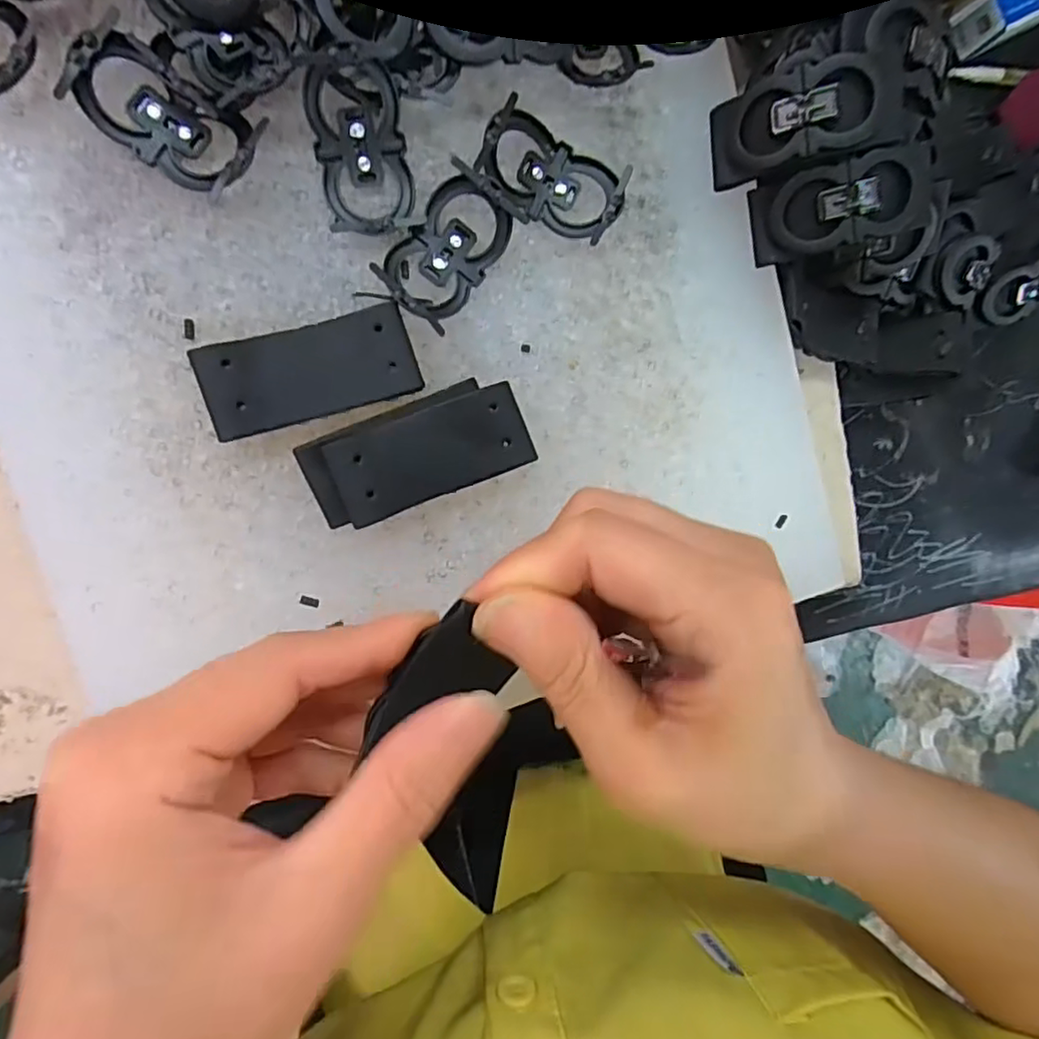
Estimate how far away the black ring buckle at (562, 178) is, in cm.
20.5
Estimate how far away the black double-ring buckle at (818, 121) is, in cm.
20.7
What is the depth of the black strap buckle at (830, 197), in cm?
21.5
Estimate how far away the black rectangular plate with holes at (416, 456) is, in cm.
19.3
